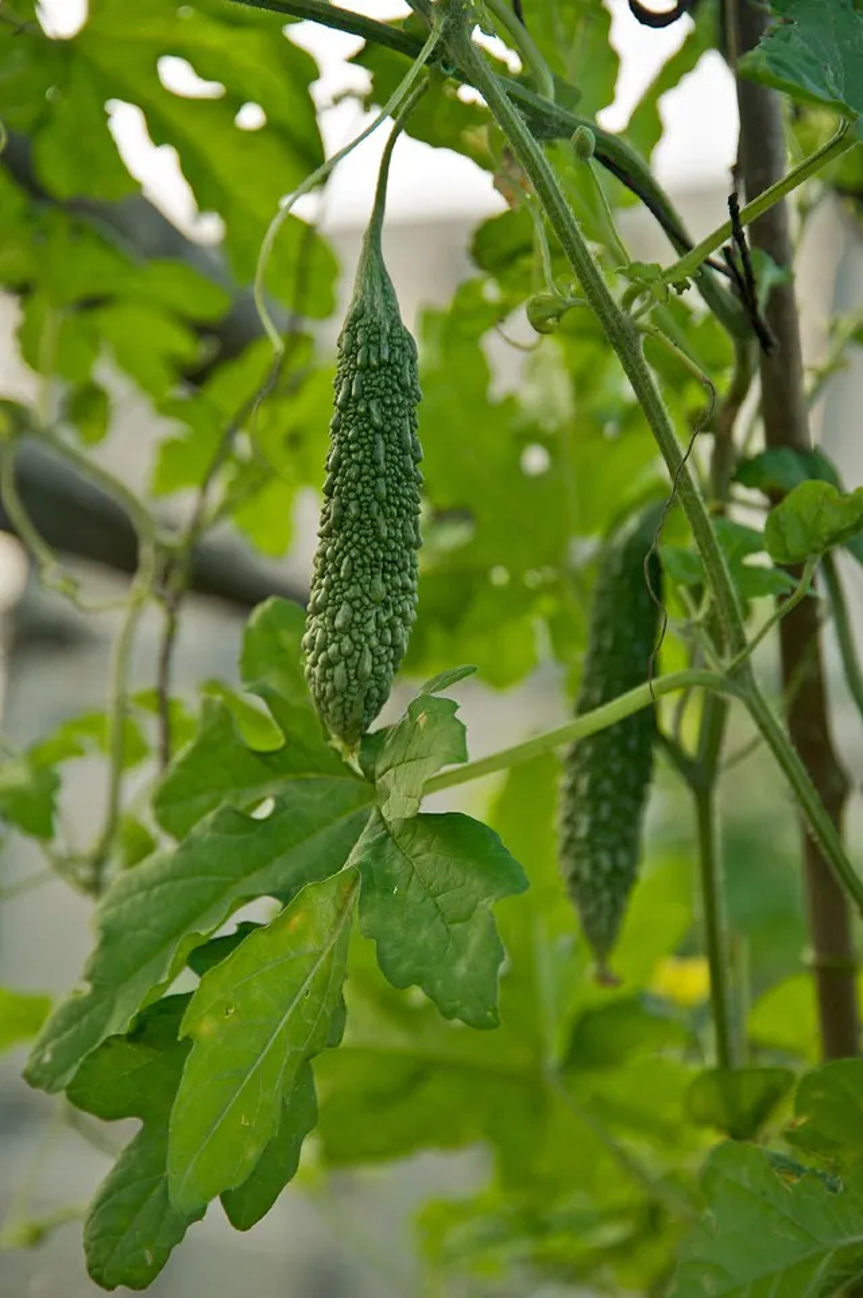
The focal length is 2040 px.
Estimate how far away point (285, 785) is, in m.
0.567
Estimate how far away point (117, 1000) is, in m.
0.528
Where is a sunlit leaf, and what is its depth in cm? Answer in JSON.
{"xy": [258, 1041], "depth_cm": 46.3}
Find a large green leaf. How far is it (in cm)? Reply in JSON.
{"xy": [194, 907], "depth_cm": 53.7}
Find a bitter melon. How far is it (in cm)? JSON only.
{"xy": [368, 506], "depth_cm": 47.6}
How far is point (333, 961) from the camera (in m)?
0.478
